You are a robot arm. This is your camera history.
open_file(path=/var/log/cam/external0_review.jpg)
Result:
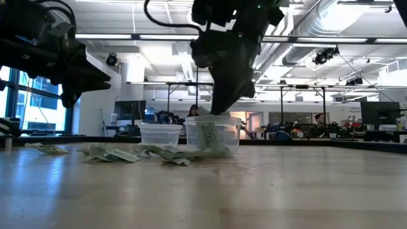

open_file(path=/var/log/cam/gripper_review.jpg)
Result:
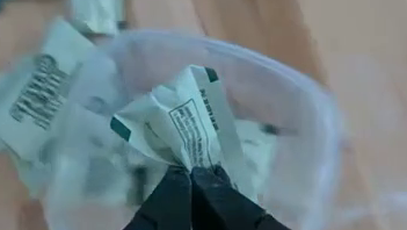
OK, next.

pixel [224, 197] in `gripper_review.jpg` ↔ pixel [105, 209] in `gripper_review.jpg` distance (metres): 0.082
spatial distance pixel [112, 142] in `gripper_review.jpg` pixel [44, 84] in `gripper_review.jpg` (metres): 0.046
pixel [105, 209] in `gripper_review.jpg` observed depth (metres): 0.150
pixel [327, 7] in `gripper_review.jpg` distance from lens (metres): 0.174
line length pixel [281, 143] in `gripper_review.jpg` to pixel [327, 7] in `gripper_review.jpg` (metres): 0.064
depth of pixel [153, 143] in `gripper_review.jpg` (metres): 0.118
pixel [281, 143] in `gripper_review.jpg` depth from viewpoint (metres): 0.167
